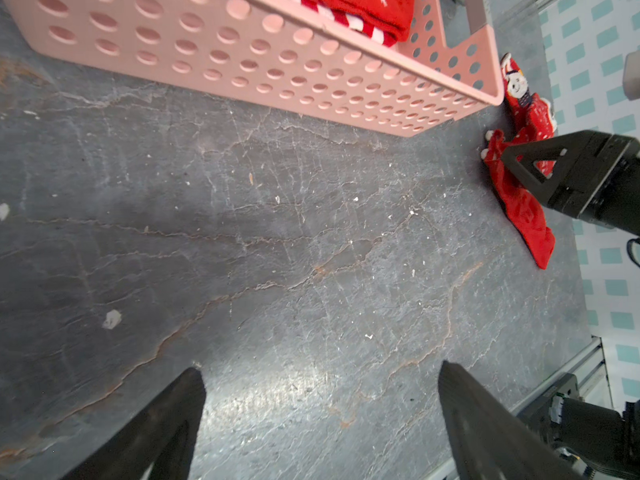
### Could you work out the distance between the spot at pixel (283, 275) and the spot at pixel (392, 409), in inches?
approximately 5.5 inches

### Depth of the spot at pixel (76, 89) from the viewer, in inches?
approximately 5.0 inches

### I want to know how far the spot at pixel (206, 227) is from the camera. Use inches.
approximately 6.1 inches

